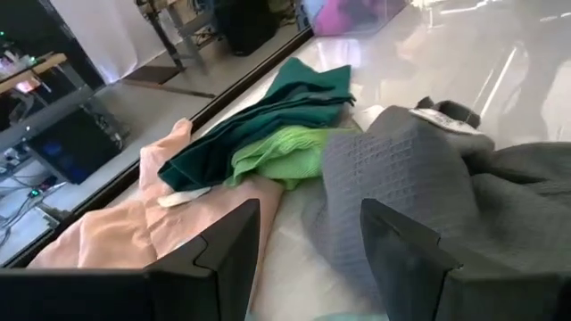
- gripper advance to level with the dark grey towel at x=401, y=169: 3.7 cm
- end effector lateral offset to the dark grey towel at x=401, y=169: Right: 4.6 cm
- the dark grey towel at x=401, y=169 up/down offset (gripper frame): Up: 0.3 cm
